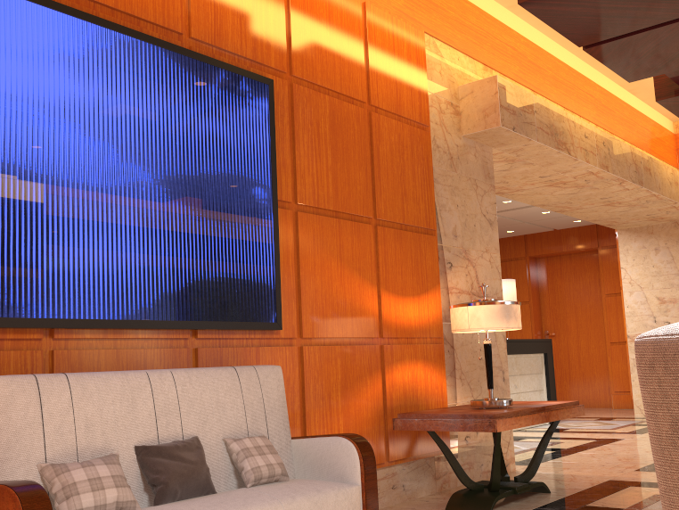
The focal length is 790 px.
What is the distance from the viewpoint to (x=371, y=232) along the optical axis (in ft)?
17.3

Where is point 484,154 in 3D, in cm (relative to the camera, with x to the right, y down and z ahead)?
(124, -86, 676)

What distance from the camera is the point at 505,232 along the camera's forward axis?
12855 millimetres

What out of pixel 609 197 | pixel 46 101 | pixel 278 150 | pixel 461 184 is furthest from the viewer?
pixel 609 197

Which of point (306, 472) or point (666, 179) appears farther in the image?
point (666, 179)

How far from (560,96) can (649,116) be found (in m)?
3.01

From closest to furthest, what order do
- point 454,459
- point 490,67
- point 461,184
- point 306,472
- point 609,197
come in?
point 306,472 → point 454,459 → point 461,184 → point 490,67 → point 609,197

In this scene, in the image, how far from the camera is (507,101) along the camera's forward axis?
641 centimetres

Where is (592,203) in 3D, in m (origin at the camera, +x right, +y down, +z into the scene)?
(3.09, -0.63, 9.67)

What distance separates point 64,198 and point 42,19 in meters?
0.79

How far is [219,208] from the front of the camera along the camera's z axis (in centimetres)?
414

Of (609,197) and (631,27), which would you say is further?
(609,197)

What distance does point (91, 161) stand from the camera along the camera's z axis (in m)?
3.56

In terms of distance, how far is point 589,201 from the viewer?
374 inches

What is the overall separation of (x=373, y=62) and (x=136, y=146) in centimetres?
229

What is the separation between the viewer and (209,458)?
3529 millimetres

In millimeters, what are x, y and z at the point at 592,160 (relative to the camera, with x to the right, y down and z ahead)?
(2467, -927, 7735)

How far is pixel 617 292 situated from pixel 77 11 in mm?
11224

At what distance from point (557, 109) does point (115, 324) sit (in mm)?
5002

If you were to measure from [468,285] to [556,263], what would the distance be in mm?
8388

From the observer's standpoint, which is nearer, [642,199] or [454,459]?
[454,459]

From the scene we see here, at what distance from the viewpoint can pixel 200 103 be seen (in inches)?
163

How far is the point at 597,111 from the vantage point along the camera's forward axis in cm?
900
